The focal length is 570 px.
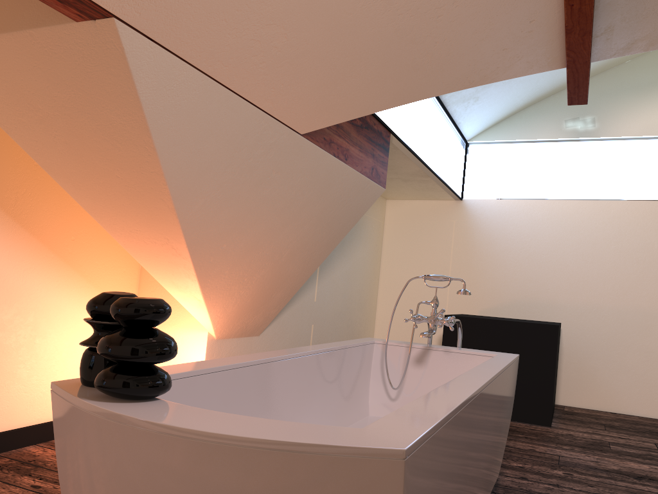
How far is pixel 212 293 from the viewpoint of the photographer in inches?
115

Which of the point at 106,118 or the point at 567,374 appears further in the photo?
the point at 567,374

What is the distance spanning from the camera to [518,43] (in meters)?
2.41

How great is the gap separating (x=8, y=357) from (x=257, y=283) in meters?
1.29

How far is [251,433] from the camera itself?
0.96m

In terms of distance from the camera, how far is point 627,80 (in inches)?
209

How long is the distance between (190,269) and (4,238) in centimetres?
90

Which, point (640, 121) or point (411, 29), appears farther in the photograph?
point (640, 121)

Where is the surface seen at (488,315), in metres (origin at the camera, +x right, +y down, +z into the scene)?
(1.57, 0.45, 5.59)

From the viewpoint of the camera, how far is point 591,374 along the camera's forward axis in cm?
521

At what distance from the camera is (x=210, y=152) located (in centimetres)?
211

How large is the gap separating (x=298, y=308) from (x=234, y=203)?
6.49ft

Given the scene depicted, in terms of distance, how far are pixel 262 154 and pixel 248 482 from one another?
1.64m

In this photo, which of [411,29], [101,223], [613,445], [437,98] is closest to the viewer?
[411,29]

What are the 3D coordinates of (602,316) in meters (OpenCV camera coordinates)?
(2.50, 0.42, 5.20)

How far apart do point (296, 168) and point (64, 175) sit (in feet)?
3.19

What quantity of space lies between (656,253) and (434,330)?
3.40 meters

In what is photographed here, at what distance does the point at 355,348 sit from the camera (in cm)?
272

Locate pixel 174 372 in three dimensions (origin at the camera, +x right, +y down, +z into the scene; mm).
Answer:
(-406, 269, 1497)

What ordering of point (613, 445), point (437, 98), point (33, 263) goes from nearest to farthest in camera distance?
point (33, 263), point (613, 445), point (437, 98)

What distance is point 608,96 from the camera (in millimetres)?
5358

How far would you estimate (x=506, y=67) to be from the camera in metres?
2.59

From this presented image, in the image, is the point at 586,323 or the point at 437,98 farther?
the point at 586,323
